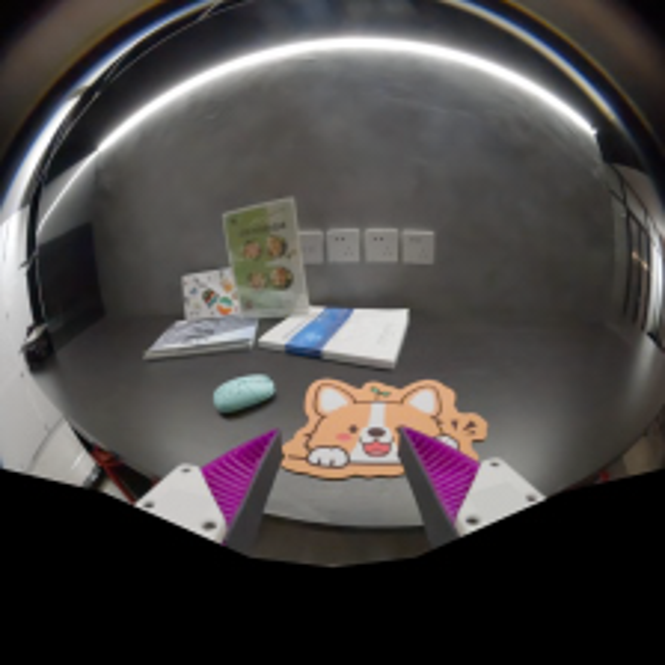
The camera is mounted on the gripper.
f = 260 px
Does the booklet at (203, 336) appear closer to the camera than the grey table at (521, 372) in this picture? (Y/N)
N

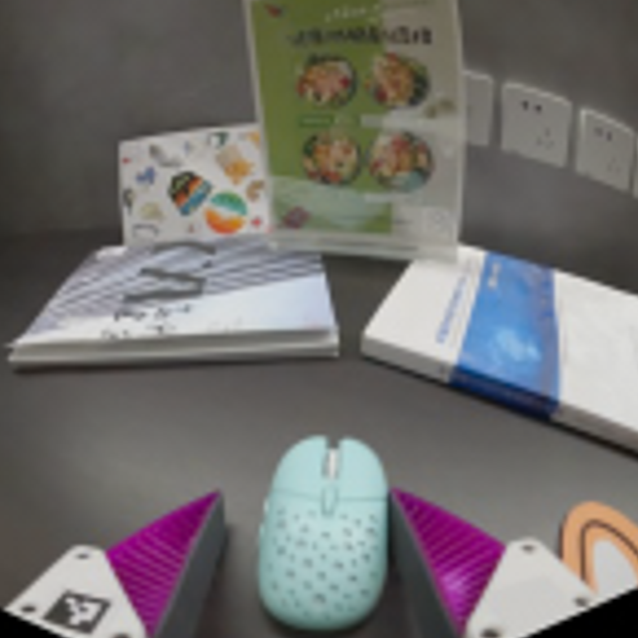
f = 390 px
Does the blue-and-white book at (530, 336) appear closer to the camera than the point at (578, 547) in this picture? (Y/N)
N

